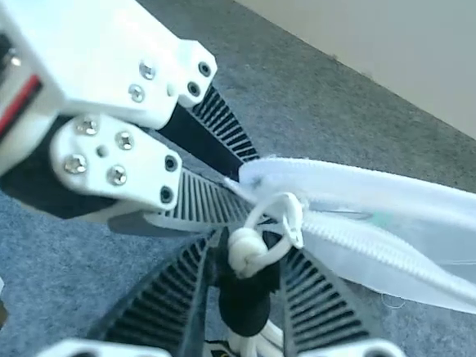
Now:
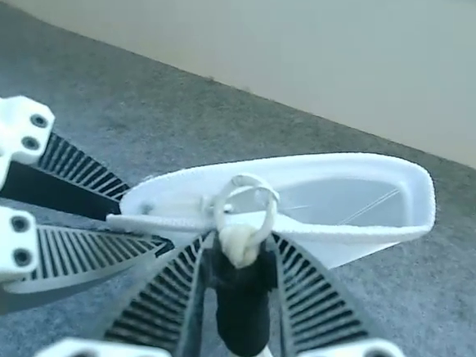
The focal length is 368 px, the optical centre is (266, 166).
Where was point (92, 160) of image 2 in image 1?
[234, 117]
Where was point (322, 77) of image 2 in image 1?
[458, 78]
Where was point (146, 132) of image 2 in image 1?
[262, 97]
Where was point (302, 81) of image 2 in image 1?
[432, 78]
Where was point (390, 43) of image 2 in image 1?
out of view
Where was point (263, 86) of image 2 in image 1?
[387, 75]
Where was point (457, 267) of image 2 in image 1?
out of view
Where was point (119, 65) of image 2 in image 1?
[249, 26]
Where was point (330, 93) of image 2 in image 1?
[461, 97]
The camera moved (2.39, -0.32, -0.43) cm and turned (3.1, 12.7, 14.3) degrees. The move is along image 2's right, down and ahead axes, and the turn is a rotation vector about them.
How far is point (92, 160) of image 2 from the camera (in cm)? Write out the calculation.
In image 1: (234, 117)
Lens distortion: small
With the camera's turn undone = (234, 117) rotated by (-3.1, -12.7, -14.3) degrees = (141, 155)
Parallax in x = 141 − 92 = 49 px
Pixels from centre = 141 − 266 = -125 px
Depth = (focal length × move right − pixels from centre × move ahead) ÷ parallax = (368 × 2.39 − (-125) × (-0.43)) ÷ 49 = (879.52 − 53.75) ÷ 49 = 825.77 ÷ 49 = 16.9 cm
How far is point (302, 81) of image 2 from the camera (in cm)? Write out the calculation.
In image 1: (432, 78)
Lens distortion: small
With the camera's turn undone = (432, 78) rotated by (-3.1, -12.7, -14.3) degrees = (319, 78)
Parallax in x = 319 − 302 = 17 px
Pixels from centre = 319 − 266 = 53 px
Depth = (focal length × move right − pixels from centre × move ahead) ÷ parallax = (368 × 2.39 − 53 × (-0.43)) ÷ 17 = (879.52 − (-22.79)) ÷ 17 = 902.31 ÷ 17 = 53.1 cm
